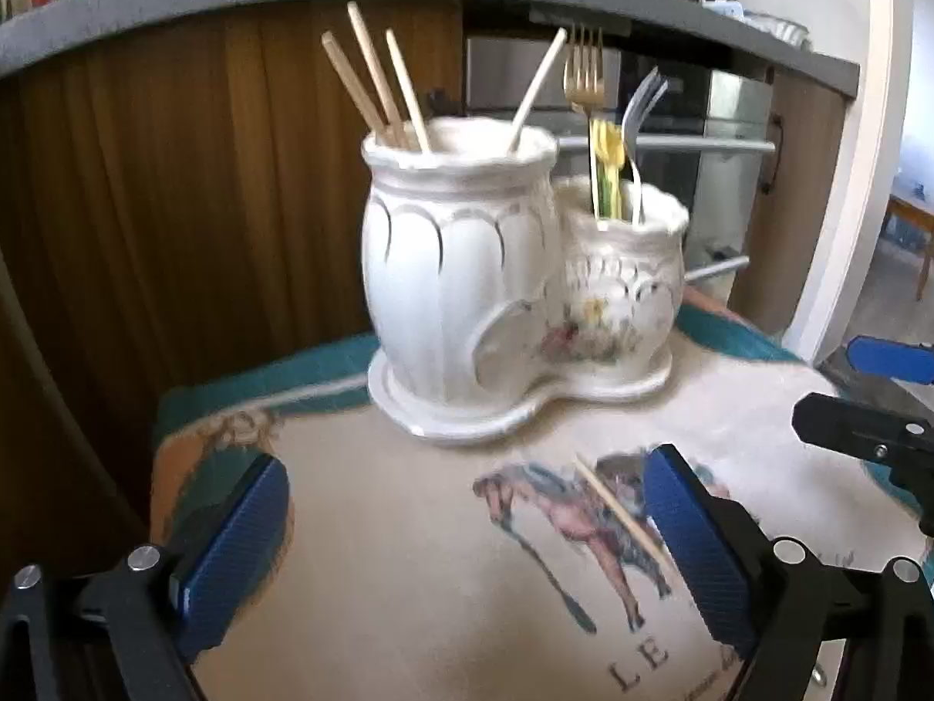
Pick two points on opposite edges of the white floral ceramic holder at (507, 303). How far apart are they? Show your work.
Physical span ~ 14.5 cm
Edges: (523, 421), (525, 128)
Span in the image = sqrt((525 - 523)**2 + (421 - 128)**2) = 293 px
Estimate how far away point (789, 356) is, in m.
0.311
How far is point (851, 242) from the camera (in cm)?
88.9
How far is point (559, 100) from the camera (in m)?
0.470
